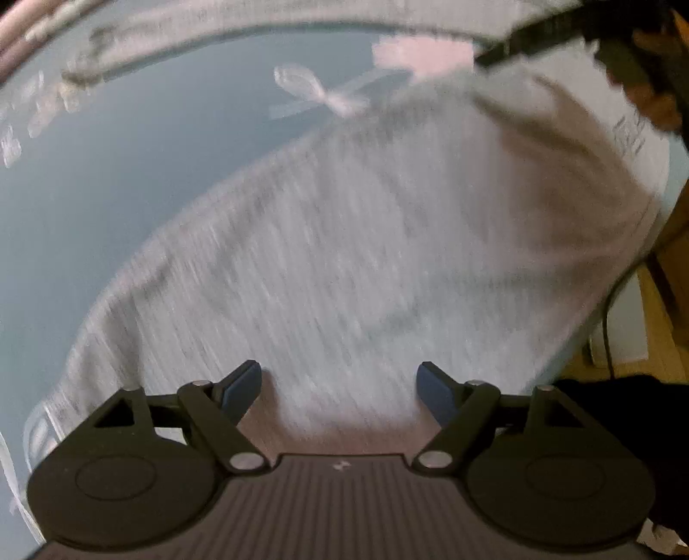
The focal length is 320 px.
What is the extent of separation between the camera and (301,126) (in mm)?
199

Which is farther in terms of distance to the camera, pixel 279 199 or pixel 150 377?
pixel 279 199

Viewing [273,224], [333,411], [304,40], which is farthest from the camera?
[304,40]

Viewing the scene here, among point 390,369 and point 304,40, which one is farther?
point 304,40

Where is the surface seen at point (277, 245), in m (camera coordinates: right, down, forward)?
(-0.036, -0.022, 0.171)

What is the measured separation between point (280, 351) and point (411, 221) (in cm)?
10.1

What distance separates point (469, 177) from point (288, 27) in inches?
9.69

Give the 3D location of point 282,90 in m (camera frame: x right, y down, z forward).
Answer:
(-0.047, -0.152, 0.211)

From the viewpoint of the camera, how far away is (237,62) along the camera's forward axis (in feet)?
0.736

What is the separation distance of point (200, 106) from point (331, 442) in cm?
25.4

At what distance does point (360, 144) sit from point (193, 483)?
0.199 m

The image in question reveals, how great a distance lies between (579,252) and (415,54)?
0.224m

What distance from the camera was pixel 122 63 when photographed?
23.5 centimetres

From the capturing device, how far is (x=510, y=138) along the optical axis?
20.1 centimetres

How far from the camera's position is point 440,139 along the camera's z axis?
196 mm

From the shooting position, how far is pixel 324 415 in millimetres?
147

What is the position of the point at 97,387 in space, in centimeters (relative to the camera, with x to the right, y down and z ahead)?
(-14.9, 6.2, 14.4)

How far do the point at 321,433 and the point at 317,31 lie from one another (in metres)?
0.340

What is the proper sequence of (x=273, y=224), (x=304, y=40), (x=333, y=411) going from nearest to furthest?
(x=333, y=411), (x=273, y=224), (x=304, y=40)

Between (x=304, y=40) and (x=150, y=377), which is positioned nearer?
(x=150, y=377)

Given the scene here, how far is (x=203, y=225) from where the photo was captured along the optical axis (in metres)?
0.175

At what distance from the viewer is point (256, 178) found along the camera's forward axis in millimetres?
185

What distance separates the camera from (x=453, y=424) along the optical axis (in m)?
0.071
